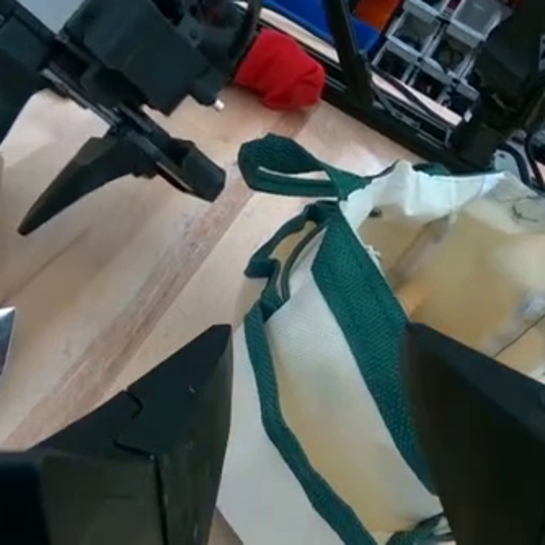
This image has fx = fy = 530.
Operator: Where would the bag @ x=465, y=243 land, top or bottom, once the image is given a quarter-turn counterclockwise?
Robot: Top
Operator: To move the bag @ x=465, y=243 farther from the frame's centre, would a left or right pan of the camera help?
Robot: Left
